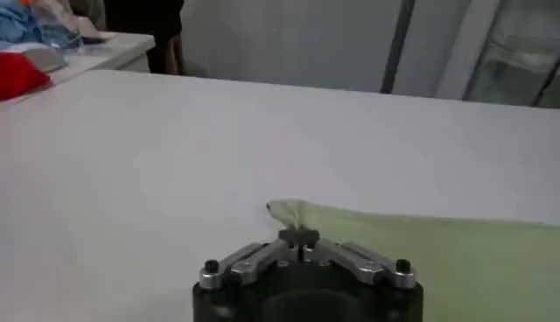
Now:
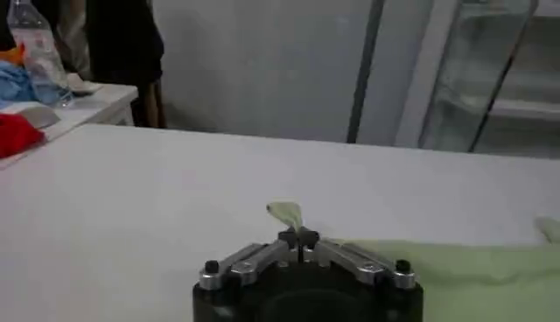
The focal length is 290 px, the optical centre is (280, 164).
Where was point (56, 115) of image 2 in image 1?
[63, 60]
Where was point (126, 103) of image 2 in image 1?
[141, 52]
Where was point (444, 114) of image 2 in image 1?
[494, 75]
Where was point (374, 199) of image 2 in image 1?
[428, 157]
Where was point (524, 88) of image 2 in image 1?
out of view
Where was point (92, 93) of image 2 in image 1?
[105, 40]
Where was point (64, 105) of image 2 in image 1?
[73, 51]
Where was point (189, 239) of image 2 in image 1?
[203, 193]
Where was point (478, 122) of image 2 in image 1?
[537, 82]
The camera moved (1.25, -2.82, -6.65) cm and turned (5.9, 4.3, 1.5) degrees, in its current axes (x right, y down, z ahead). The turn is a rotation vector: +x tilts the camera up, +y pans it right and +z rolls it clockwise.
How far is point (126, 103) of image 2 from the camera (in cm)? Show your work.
In image 1: (141, 52)
Lens distortion: small
Corrected for the turn = (141, 52) rotated by (-5.9, -4.3, -1.5) degrees = (116, 85)
Parallax in y = 85 - 103 = -18 px
Pixels from centre = 85 - 164 = -79 px
Depth = (focal length * move down - pixels from centre * move ahead) / parallax = (290 * (-2.82) - (-79) * (-6.65)) / (-18) = (-817.8 - 525.35) / (-18) = -1343.15 / (-18) = 74.6 cm
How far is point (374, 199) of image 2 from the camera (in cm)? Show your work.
In image 1: (428, 157)
Lens distortion: small
Corrected for the turn = (428, 157) rotated by (-5.9, -4.3, -1.5) degrees = (402, 183)
Parallax in x = 402 - 374 = 28 px
Pixels from centre = 402 - 280 = 122 px
Depth = (focal length * move right - pixels from centre * move ahead) / parallax = (290 * 1.25 - 122 * (-6.65)) / 28 = (362.5 - (-811.3)) / 28 = 1173.8 / 28 = 41.9 cm
